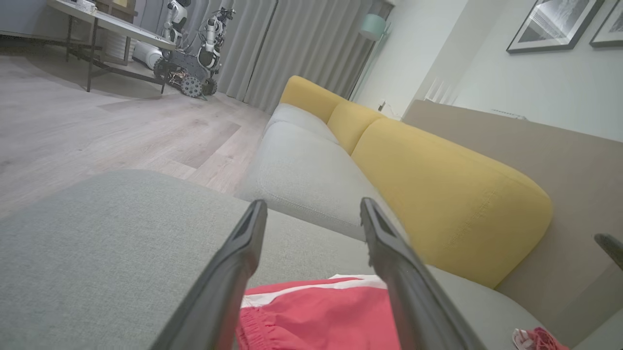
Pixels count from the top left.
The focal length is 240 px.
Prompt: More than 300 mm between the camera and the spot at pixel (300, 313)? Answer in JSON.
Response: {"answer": false}

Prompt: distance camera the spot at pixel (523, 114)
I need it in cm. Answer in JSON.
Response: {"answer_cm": 124.4}

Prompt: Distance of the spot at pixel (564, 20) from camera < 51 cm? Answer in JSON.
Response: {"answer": false}

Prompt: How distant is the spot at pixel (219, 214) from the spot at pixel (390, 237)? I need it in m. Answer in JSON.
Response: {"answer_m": 0.377}

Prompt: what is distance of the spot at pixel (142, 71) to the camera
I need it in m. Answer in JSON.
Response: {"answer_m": 2.516}

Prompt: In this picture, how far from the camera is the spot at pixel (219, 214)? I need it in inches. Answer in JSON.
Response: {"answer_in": 16.0}

